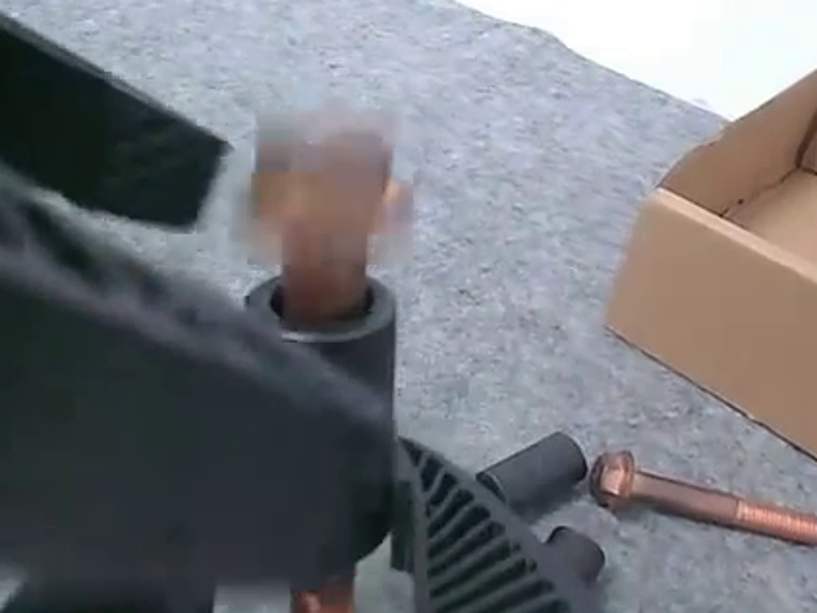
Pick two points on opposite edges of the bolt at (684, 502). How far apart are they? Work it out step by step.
True size ≈ 7.2 cm
Edges: (591, 471), (811, 545)
Size in pixels = sqrt((811 - 591)^2 + (545 - 471)^2) = 232 px
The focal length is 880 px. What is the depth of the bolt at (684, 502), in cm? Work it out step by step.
Depth = focal length * true size / size in pixels = 880 * 7.2 / 232 = 27.3 cm
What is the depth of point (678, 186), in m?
0.329
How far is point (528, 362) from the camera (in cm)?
33.1
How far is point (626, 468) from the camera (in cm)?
27.9
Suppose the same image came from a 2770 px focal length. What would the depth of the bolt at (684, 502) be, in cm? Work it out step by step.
Depth = focal length * true size / size in pixels = 2770 * 7.2 / 232 = 86.0 cm
